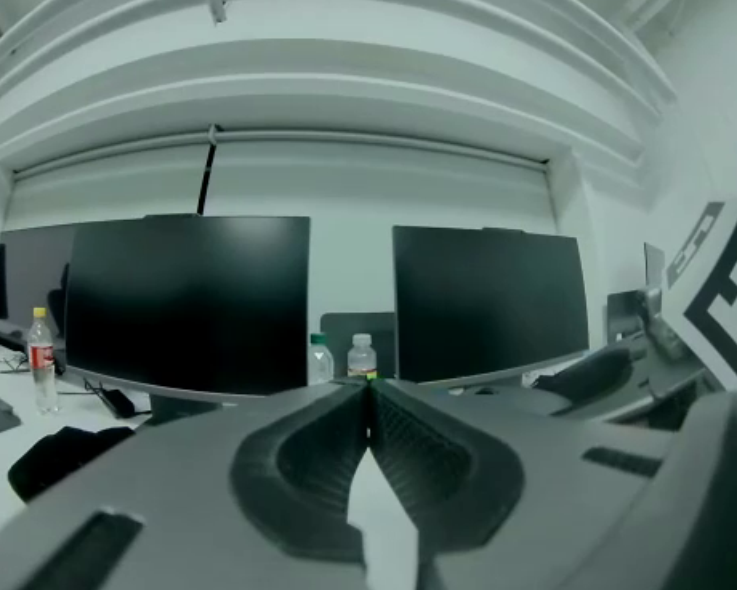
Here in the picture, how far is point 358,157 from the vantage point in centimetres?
92.2

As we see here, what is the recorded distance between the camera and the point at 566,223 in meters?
1.039

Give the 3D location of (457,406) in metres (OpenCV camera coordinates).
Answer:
(0.032, 0.041, 0.082)

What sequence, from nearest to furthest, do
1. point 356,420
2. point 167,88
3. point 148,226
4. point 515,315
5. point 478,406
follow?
1. point 478,406
2. point 356,420
3. point 148,226
4. point 515,315
5. point 167,88

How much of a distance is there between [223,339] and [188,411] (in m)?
0.204

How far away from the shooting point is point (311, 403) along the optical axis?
88 mm

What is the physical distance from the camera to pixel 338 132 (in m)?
0.878

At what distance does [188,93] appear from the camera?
1.963ft

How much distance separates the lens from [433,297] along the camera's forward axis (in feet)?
1.479

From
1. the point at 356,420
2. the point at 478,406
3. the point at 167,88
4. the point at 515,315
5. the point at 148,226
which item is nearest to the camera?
the point at 478,406

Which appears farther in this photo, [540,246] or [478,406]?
[540,246]

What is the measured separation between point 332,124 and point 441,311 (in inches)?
35.00

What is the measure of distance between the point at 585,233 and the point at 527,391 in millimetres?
1294

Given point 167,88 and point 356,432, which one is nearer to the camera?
point 356,432

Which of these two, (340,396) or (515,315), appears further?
(515,315)

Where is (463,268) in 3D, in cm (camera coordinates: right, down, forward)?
(19.2, -5.1, 46.5)

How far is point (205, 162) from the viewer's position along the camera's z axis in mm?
812

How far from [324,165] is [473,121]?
676 millimetres

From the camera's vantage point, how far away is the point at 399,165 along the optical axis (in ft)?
3.127

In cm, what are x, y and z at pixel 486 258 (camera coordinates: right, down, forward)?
(24.8, -7.2, 47.5)

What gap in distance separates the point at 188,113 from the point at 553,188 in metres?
1.827

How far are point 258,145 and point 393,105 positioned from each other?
1.920 feet

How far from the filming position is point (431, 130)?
2.965 ft
